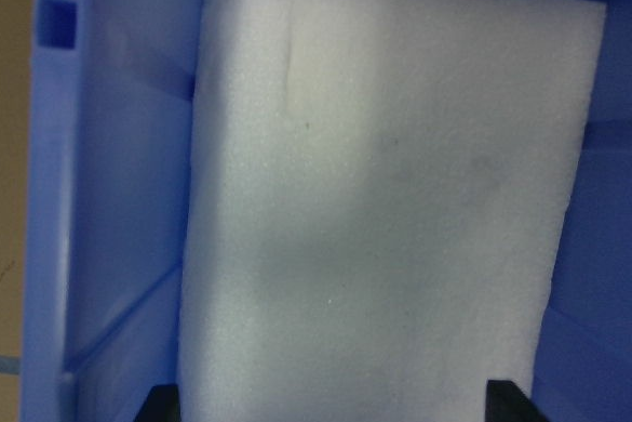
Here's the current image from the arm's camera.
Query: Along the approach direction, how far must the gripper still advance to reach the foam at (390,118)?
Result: 7.5 cm.
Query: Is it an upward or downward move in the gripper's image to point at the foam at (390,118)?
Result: Up.
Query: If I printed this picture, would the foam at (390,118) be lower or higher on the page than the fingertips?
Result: Higher.
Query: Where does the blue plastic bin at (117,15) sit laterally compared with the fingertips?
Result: 5.9 cm to the left.
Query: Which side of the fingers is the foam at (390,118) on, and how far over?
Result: 3.2 cm to the right.
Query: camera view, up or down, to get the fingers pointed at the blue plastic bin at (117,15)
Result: Up.
